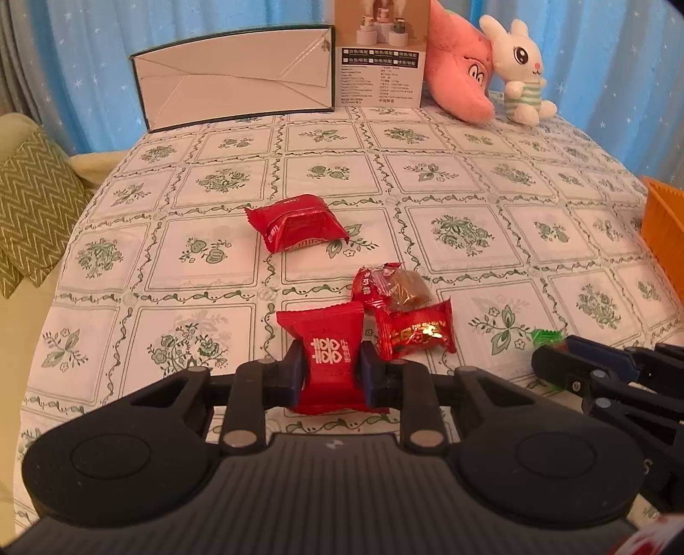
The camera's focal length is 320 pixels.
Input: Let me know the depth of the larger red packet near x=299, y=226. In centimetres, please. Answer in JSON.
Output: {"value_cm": 21.6}
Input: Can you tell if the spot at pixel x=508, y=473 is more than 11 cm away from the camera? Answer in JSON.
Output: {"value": false}
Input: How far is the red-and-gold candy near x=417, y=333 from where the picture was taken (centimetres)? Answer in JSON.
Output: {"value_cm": 16.8}
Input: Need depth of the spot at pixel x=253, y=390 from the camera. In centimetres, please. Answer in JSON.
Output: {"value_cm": 8.1}
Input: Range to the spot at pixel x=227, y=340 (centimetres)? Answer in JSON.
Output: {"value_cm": 18.0}
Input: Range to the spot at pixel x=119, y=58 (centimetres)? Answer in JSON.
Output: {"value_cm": 62.6}
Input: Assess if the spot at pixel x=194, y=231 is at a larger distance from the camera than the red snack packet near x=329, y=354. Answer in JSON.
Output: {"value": true}
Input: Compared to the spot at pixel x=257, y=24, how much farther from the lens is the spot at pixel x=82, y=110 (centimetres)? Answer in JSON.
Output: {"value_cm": 16.3}
